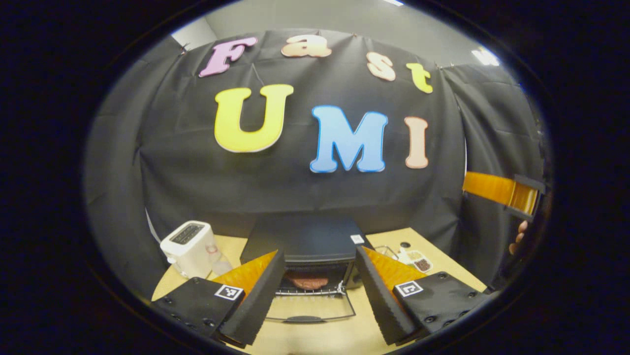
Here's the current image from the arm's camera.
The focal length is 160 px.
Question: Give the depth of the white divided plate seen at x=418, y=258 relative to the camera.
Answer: Approximately 48.7 cm

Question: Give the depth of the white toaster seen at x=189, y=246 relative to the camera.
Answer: Approximately 33.4 cm

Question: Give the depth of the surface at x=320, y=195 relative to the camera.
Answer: Approximately 65.5 cm

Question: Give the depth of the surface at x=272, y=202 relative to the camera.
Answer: Approximately 63.5 cm

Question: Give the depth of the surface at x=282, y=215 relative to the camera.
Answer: Approximately 65.1 cm

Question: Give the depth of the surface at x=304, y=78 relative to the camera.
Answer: Approximately 55.6 cm

